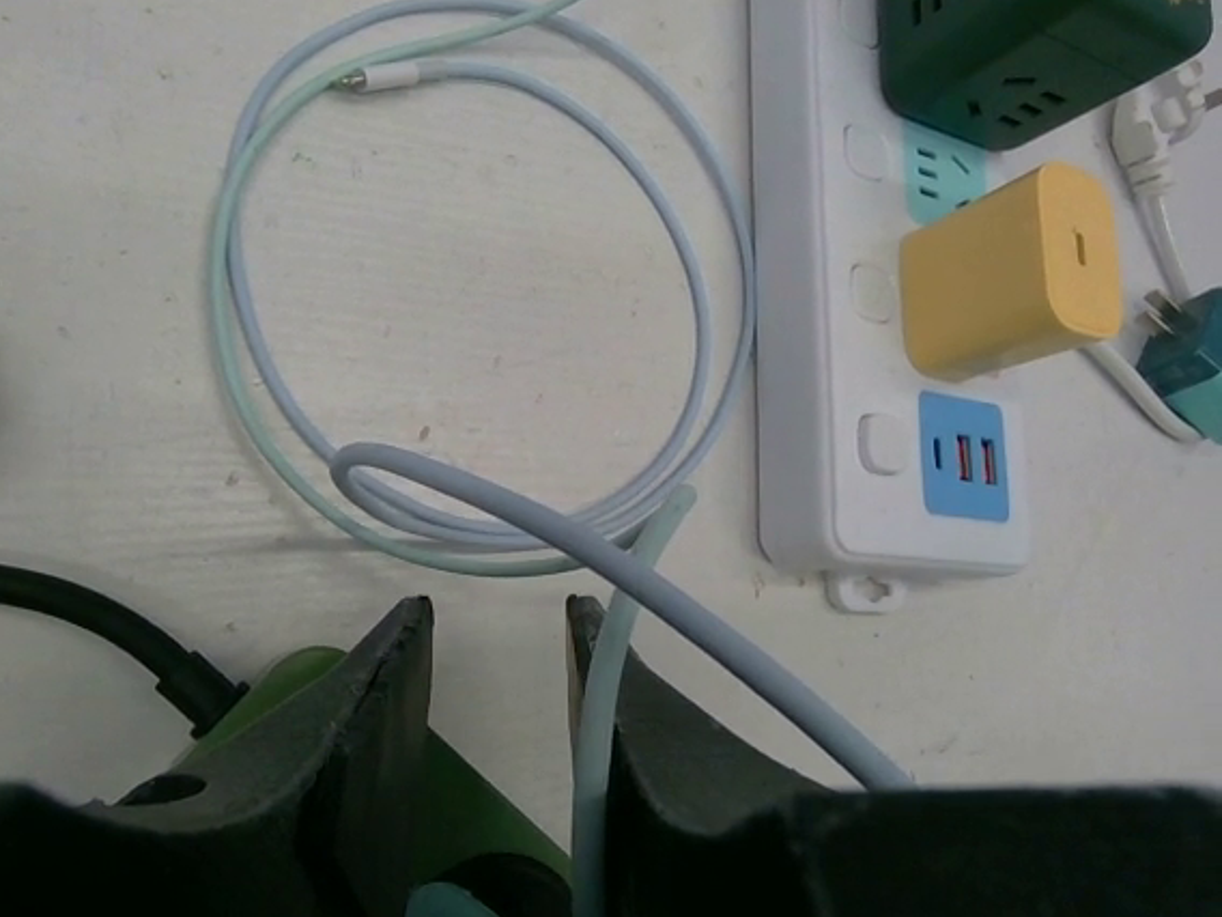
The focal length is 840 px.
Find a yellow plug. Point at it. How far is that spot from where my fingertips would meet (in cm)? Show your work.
Where the fingertips would meet: pixel (500, 617), depth: about 14.8 cm
Yellow plug: pixel (1014, 278), depth: about 19.6 cm
Forward = object depth - fingertip depth = 19.6 - 14.8 = 4.8 cm
Right of the fingertips: about 11.9 cm
Down from the fingertips: about -7.2 cm
Total distance = sqrt(forward^2 + right^2 + down^2) = sqrt(4.8^2 + 11.9^2 + (-7.2)^2) = 14.7 cm
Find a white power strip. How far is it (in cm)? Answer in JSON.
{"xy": [889, 476], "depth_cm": 21.5}
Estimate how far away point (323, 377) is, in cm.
18.7
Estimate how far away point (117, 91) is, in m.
0.177
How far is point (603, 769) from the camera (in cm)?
8.5
